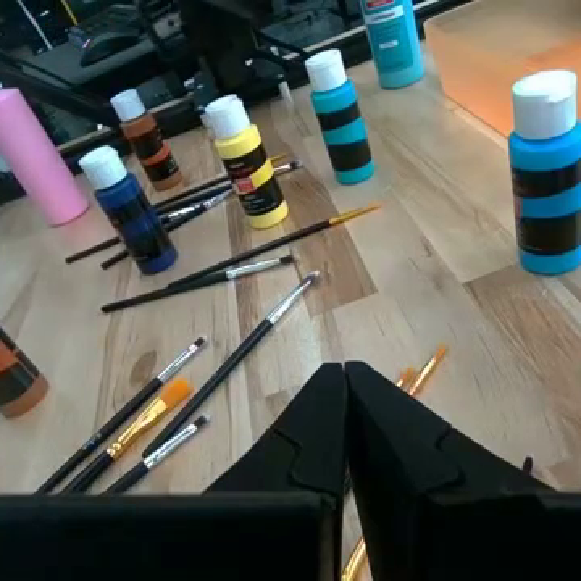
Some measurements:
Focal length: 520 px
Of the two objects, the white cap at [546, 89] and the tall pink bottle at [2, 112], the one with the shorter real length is the white cap.
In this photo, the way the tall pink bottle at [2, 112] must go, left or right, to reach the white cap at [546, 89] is right.
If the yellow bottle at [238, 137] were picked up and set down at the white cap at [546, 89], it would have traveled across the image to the right.
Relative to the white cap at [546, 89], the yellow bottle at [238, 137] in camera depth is farther.
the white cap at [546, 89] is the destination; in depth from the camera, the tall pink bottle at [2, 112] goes closer
